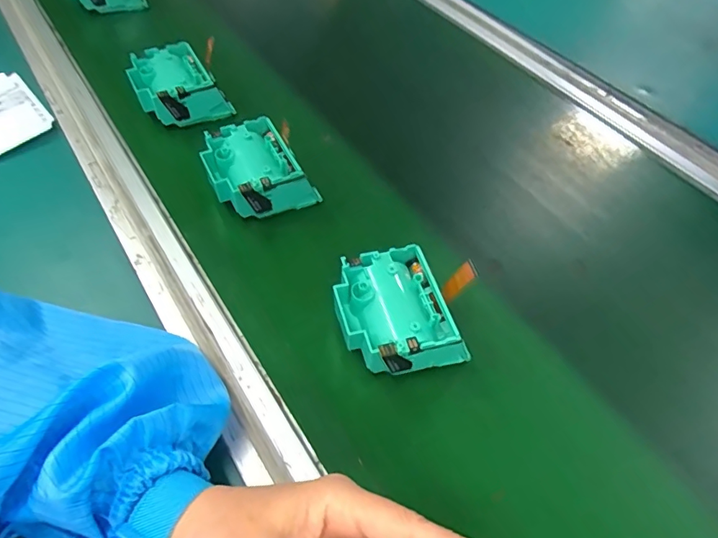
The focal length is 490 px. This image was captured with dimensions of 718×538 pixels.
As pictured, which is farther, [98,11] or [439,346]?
[98,11]

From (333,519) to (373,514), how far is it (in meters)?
0.02

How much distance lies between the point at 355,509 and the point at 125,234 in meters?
0.28

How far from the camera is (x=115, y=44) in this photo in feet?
2.25

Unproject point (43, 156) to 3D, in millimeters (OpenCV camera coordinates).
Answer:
(-278, -99, 419)

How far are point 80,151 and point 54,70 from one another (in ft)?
0.71

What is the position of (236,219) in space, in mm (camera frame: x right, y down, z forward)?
(-99, -40, 393)

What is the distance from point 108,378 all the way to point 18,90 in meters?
0.39

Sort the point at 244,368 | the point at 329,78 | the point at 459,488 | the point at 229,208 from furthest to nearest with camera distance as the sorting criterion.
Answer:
the point at 329,78 → the point at 229,208 → the point at 244,368 → the point at 459,488

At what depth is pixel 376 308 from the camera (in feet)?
1.01

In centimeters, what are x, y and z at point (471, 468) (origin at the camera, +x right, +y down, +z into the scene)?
(6.4, 11.6, 28.6)

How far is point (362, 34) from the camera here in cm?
122.8

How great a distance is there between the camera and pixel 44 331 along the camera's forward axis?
27.9cm

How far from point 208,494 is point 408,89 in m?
1.29

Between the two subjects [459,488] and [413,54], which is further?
[413,54]

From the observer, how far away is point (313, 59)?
49.73 inches

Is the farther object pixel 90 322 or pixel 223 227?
pixel 223 227

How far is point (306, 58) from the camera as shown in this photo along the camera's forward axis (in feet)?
4.14

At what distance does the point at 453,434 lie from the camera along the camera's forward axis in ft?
0.97

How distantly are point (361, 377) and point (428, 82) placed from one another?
116.8 centimetres

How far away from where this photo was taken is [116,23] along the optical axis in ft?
2.06

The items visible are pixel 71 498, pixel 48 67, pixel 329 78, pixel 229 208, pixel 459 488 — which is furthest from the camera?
pixel 329 78

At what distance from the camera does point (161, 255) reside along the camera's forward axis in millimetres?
360
